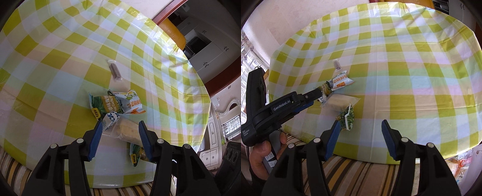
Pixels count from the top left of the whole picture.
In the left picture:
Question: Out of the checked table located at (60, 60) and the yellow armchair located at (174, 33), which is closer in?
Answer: The checked table

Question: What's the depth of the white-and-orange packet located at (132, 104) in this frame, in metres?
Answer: 0.173 metres

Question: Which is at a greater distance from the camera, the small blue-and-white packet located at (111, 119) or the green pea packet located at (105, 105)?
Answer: The green pea packet

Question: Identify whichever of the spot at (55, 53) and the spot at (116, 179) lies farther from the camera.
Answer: The spot at (55, 53)

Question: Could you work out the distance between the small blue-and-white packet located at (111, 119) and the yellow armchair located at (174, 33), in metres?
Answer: 1.476 metres

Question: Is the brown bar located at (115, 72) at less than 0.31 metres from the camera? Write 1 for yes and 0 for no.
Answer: 1

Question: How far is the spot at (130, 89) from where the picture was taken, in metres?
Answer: 0.235 metres

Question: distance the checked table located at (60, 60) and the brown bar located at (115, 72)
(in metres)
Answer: 0.135 metres

